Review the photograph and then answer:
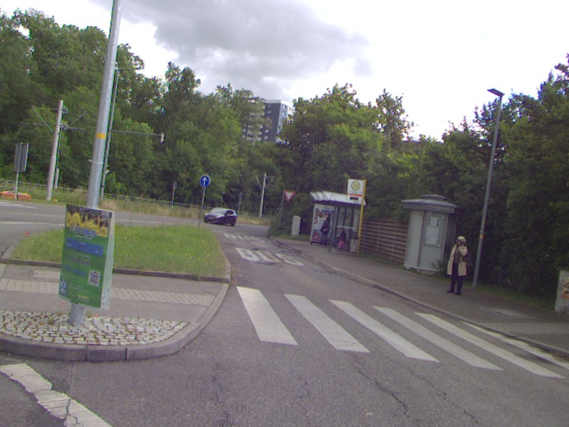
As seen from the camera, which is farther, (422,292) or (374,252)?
(374,252)

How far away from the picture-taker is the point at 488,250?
19378 mm

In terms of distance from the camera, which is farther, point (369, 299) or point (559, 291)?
point (559, 291)

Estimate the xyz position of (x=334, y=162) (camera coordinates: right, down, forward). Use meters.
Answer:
(3.06, -2.95, 32.77)

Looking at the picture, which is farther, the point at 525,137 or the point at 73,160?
the point at 73,160

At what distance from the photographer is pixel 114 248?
5.69m

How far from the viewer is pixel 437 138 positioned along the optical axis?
24.3m

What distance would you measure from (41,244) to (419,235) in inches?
503

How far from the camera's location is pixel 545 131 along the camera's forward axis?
14439 mm

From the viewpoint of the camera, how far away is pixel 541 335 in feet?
36.7

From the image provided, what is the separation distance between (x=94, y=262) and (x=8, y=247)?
757 cm

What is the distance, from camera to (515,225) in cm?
1841

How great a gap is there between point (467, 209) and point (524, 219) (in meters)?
1.89

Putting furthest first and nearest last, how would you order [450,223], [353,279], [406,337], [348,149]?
[348,149] > [450,223] > [353,279] > [406,337]

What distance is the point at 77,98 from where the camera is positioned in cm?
6557

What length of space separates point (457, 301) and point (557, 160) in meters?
4.33

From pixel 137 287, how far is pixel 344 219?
20.4 meters

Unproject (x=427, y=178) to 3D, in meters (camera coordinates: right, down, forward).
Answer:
(5.60, -1.31, 21.16)

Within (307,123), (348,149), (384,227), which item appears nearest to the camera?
(384,227)

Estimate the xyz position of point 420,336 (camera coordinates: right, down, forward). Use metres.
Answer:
(2.32, 2.02, 9.20)

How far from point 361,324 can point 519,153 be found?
9.03 meters

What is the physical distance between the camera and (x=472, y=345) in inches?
362

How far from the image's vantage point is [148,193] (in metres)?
79.6
